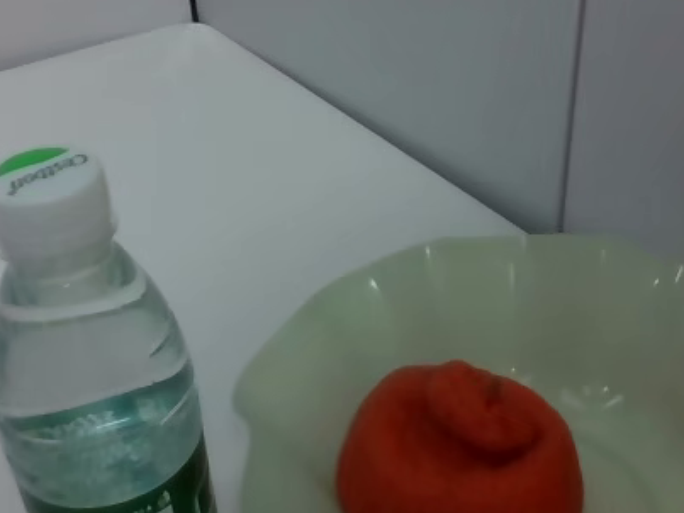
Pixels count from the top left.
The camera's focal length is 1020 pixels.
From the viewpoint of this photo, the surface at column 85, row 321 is 0.280 m away.
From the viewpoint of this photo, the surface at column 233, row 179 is 0.631 m away.
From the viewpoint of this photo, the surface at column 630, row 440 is 0.423 m away.
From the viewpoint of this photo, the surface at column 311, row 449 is 0.389 m away.
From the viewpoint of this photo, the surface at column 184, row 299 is 0.529 m away.
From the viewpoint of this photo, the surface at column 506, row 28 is 0.520 m away.
